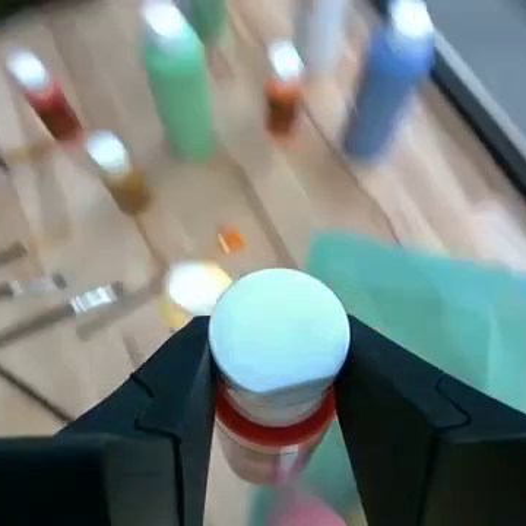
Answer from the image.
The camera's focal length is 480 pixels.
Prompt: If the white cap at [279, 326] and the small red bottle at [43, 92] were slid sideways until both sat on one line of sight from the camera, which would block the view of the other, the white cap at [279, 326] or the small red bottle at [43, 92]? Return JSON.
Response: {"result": "the white cap"}

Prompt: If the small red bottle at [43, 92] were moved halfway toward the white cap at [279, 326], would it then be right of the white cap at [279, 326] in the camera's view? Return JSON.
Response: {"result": "no"}

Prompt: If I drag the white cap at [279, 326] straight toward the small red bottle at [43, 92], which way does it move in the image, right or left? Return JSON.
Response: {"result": "left"}

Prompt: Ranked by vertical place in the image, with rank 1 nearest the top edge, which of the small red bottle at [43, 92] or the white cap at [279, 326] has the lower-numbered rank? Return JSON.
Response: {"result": "the small red bottle"}

